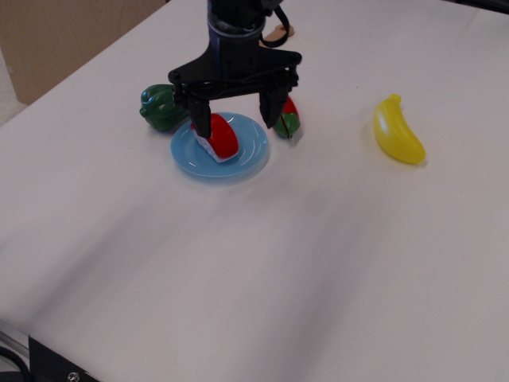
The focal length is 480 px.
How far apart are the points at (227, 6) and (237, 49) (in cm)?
3.4
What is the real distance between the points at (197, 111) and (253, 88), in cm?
4.8
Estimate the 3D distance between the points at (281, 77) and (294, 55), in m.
0.02
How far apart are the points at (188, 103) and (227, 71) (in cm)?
4.3
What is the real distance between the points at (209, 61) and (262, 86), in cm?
4.6
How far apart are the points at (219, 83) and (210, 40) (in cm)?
3.4
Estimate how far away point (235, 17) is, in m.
0.31
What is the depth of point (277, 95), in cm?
38.3
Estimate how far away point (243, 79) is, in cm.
35.9
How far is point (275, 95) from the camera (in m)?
0.38
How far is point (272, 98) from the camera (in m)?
0.38
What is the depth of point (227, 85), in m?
0.38
